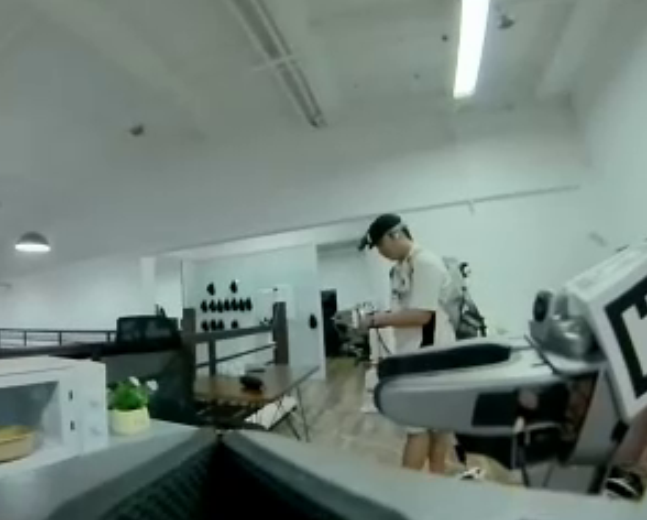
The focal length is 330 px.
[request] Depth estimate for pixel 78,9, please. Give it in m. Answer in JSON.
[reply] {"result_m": 1.78}
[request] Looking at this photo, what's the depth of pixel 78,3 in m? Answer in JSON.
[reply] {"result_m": 1.74}
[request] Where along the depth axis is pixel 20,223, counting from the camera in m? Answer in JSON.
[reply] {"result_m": 4.13}
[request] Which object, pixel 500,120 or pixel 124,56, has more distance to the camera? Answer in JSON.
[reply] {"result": "pixel 500,120"}
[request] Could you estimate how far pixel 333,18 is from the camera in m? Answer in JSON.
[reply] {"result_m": 2.58}
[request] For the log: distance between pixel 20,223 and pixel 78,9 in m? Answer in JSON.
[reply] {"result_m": 4.29}
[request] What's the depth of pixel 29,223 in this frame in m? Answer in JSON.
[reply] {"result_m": 4.19}
